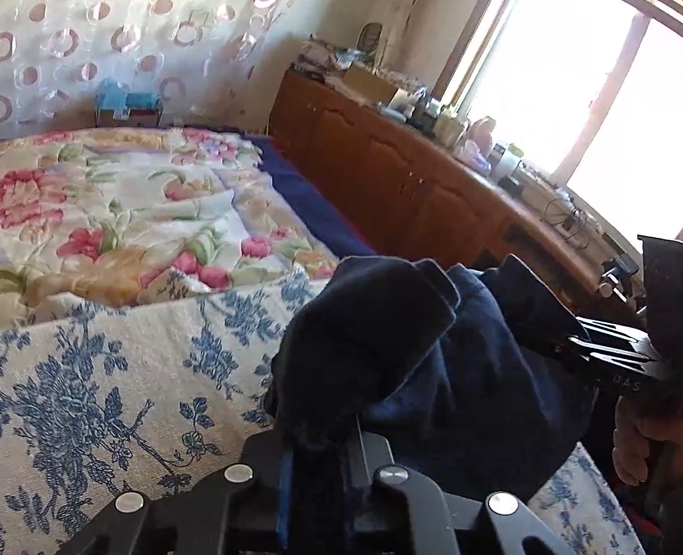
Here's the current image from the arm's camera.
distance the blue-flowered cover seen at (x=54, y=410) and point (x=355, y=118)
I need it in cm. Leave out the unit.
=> 162
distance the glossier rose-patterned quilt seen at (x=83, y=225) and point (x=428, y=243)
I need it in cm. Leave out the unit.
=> 116
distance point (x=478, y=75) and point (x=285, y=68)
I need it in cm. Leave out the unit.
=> 103
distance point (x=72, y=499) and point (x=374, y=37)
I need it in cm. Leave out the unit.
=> 220
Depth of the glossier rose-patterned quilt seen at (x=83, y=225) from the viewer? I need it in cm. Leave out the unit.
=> 54
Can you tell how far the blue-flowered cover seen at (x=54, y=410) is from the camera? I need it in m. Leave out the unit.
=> 0.12
